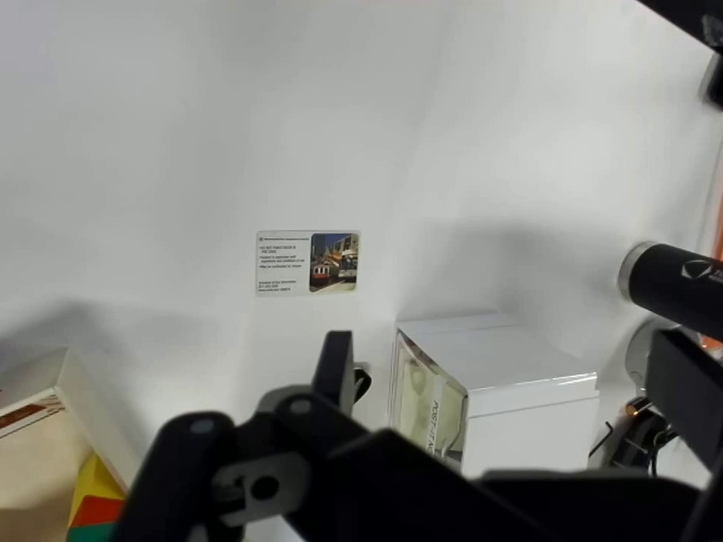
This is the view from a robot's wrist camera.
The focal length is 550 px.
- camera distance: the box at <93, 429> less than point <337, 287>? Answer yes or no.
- yes
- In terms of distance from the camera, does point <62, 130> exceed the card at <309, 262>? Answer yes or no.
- no
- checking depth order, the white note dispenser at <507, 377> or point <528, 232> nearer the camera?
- the white note dispenser at <507, 377>
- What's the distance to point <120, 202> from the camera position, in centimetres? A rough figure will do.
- approx. 39cm
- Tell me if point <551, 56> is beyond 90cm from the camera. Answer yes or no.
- no
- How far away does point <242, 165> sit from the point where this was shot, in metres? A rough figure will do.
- approx. 0.41m
